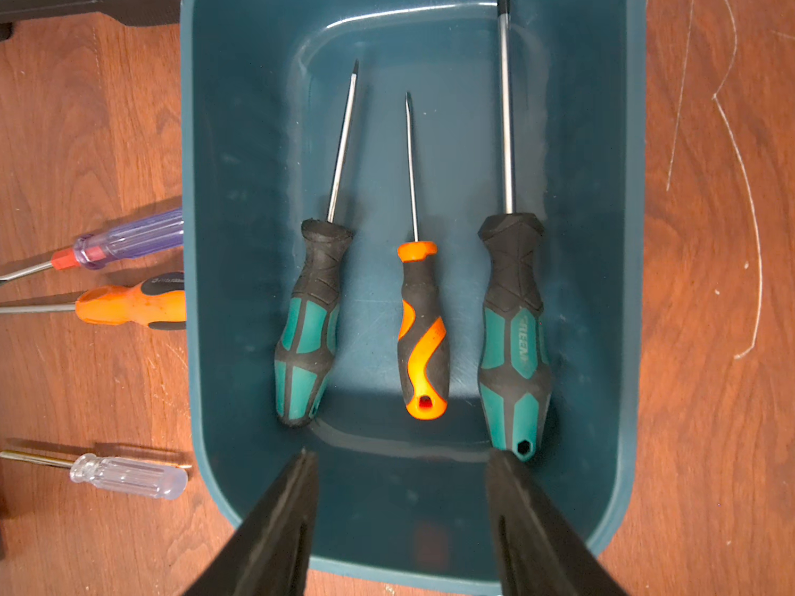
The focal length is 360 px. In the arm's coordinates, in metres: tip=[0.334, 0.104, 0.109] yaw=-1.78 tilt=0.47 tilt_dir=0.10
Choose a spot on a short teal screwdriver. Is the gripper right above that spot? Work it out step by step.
Short teal screwdriver: at (307, 333)
Spot straight below the gripper: (435, 386)
Error right in the picture ≈ -0.063 m
Error up in the picture ≈ 0.021 m
Picture right, in the arm's axes = (cos(yaw), sin(yaw)) = (cos(-1.78), sin(-1.78)) = (-0.208, -0.978)
Picture up, in the arm's axes = (-sin(yaw), cos(yaw)) = (0.978, -0.208)
Move = error right × picture right + error up × picture up = -0.063 × (-0.208, -0.978) + 0.021 × (0.978, -0.208) = (0.034, 0.057) m
Target = tip + move = (0.334, 0.104) + (0.034, 0.057) = (0.368, 0.161) m
Length of the move = √(0.034² + 0.057²) = 0.066 m
Lined up (within 0.02 m)? 0.066 ≥ 0.02, so no
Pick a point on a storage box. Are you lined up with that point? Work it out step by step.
Storage box: at (210, 179)
Spot straight below the gripper: (435, 386)
Error right in the picture ≈ -0.093 m
Error up in the picture ≈ 0.086 m
Picture right, in the arm's axes = (cos(yaw), sin(yaw)) = (cos(-1.78), sin(-1.78)) = (-0.208, -0.978)
Picture up, in the arm's axes = (-sin(yaw), cos(yaw)) = (0.978, -0.208)
Move = error right × picture right + error up × picture up = -0.093 × (-0.208, -0.978) + 0.086 × (0.978, -0.208) = (0.103, 0.073) m
Target = tip + move = (0.334, 0.104) + (0.103, 0.073) = (0.437, 0.177) m
Length of the move = √(0.103² + 0.073²) = 0.126 m
Lined up (within 0.02 m)? 0.126 ≥ 0.02, so no
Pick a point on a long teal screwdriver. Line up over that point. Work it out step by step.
Long teal screwdriver: at (514, 333)
Spot straight below the gripper: (435, 386)
Error right in the picture ≈ 0.035 m
Error up in the picture ≈ 0.025 m
Picture right, in the arm's axes = (cos(yaw), sin(yaw)) = (cos(-1.78), sin(-1.78)) = (-0.208, -0.978)
Picture up, in the arm's axes = (-sin(yaw), cos(yaw)) = (0.978, -0.208)
Move = error right × picture right + error up × picture up = 0.035 × (-0.208, -0.978) + 0.025 × (0.978, -0.208) = (0.017, -0.039) m
Target = tip + move = (0.334, 0.104) + (0.017, -0.039) = (0.351, 0.065) m
Length of the move = √(0.017² + (-0.039)²) = 0.043 m
Lined up already (within 0.02 m)? 0.043 ≥ 0.02, so no
